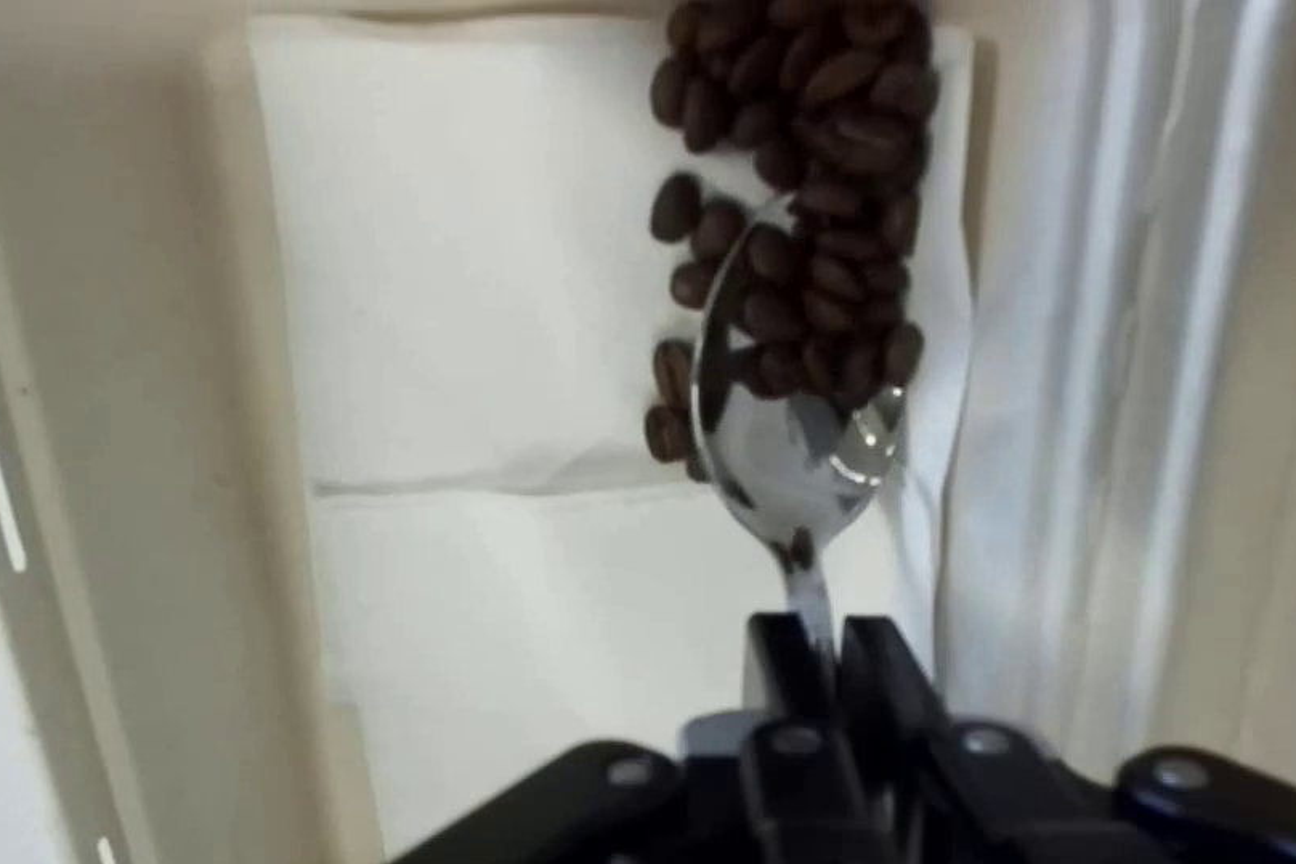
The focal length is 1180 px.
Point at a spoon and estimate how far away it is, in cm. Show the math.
Location: (801, 459)
Edge pixels: (715, 490), (892, 386)
Size in pixels = sqrt((892 - 715)^2 + (490 - 386)^2) = 205 px
True size: about 3.3 cm
Depth = focal length * true size / size in pixels = 1180 * 3.3 / 205 = 19.0 cm
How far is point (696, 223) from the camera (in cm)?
18.5
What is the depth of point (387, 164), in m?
0.185
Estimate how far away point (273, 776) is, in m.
0.242
